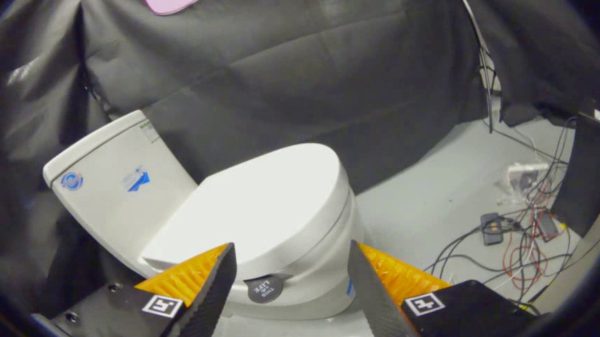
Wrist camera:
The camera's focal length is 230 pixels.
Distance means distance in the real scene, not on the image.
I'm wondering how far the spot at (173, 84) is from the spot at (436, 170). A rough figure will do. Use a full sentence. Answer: The segment joining the spot at (436, 170) and the spot at (173, 84) has a length of 1.03 m.
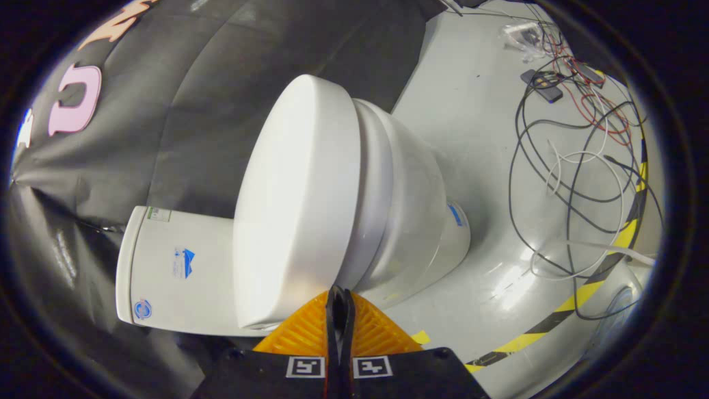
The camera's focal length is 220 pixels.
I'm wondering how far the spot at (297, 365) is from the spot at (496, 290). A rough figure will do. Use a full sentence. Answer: The segment joining the spot at (496, 290) and the spot at (297, 365) has a length of 0.50 m.
